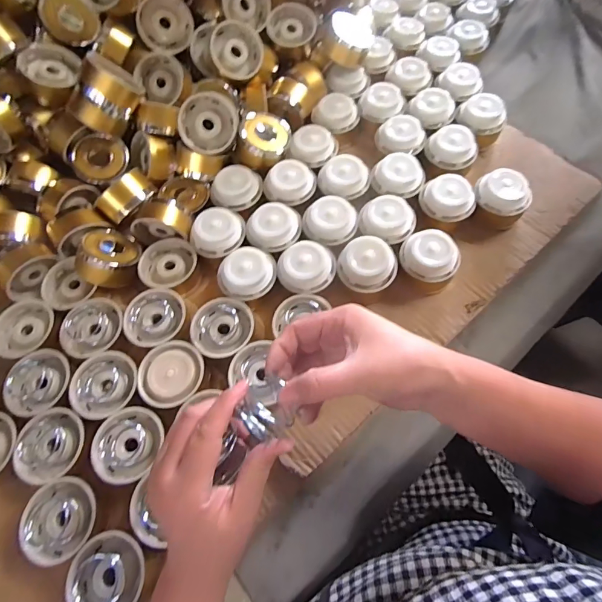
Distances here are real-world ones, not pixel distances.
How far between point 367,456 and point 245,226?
0.29m

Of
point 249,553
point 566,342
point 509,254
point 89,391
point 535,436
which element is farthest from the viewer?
point 566,342

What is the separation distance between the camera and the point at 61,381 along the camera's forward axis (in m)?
0.44

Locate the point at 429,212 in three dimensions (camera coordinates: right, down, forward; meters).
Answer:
(0.158, -0.109, 0.486)

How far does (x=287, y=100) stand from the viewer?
550mm

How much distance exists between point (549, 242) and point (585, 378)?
793mm

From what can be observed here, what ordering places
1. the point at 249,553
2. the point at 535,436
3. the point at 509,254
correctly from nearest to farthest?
the point at 535,436 < the point at 249,553 < the point at 509,254

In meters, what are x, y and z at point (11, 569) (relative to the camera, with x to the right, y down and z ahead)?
(-0.272, 0.253, 0.404)

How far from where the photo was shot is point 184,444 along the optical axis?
0.929 ft

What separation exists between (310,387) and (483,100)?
1.559ft

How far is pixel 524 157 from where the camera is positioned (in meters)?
0.54

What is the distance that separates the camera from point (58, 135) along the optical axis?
1.620ft

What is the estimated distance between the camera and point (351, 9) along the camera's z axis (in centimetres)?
62.3

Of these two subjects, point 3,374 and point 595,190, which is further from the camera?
point 595,190

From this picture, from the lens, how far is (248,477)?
0.29 metres

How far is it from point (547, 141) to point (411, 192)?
24.8cm

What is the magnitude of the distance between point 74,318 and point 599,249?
628 mm

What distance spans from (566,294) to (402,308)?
0.652 feet

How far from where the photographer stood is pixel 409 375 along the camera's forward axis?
276mm

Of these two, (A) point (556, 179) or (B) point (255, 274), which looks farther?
(A) point (556, 179)

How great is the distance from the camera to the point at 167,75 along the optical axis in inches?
20.07

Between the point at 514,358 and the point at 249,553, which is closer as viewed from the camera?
the point at 249,553

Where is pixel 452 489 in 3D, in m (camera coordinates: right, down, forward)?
(0.176, 0.217, 0.469)
